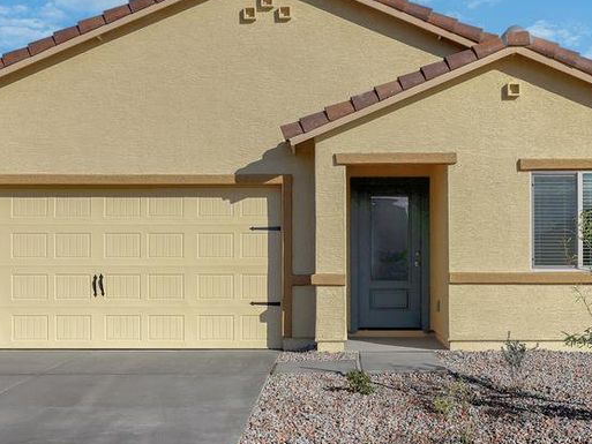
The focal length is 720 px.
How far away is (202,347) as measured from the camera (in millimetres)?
10243

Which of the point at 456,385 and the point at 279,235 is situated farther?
the point at 279,235

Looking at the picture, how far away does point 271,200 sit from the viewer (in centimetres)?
1023

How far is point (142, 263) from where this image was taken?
10.3 metres

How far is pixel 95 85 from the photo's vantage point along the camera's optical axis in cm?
1029

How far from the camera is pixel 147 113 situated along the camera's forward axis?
10.3 meters

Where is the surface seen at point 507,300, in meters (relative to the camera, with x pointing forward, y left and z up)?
(9.42, -2.73, -1.01)

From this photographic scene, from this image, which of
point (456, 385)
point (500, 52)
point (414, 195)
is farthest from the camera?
point (414, 195)

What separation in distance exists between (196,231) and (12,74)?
344cm

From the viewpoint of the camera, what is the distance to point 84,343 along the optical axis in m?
10.3

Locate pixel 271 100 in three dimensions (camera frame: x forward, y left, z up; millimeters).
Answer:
(10289, 347, 1730)

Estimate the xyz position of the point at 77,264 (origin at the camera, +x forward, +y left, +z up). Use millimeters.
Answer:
(10242, 3095, -604)

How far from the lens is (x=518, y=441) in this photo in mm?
5745

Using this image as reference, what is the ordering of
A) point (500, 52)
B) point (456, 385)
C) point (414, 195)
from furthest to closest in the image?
point (414, 195), point (500, 52), point (456, 385)

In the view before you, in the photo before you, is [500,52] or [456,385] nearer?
[456,385]

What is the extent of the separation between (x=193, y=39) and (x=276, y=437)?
20.8 feet

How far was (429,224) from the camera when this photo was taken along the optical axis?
35.6ft

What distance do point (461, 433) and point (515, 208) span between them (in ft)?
13.9

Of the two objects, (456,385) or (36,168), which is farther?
(36,168)

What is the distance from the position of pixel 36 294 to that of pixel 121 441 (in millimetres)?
4885

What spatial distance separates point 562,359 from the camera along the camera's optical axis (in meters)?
8.86

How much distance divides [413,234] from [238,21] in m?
4.09

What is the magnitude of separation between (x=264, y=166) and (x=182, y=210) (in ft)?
4.35
